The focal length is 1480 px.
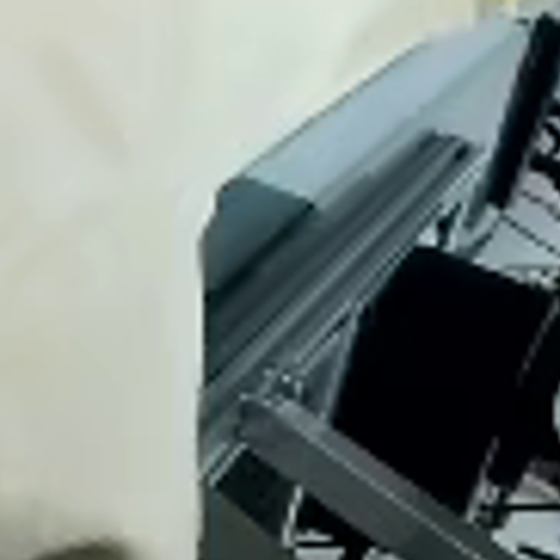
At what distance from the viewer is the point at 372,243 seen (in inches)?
26.10

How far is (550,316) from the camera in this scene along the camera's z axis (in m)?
0.667

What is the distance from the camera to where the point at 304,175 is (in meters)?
0.554

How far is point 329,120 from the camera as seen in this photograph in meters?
0.535

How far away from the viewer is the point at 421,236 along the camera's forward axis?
71.5 centimetres

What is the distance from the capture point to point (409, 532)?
477 mm

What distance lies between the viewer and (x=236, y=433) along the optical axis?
1.684 ft

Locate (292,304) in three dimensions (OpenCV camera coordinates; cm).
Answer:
(0.5, 1.0, 58.5)

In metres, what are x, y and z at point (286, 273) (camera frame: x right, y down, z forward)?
(0.002, -0.002, 0.593)

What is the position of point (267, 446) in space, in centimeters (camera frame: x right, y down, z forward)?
(-0.4, 5.7, 50.8)

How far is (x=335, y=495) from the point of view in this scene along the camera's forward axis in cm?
49.2

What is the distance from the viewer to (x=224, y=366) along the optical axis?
528 mm
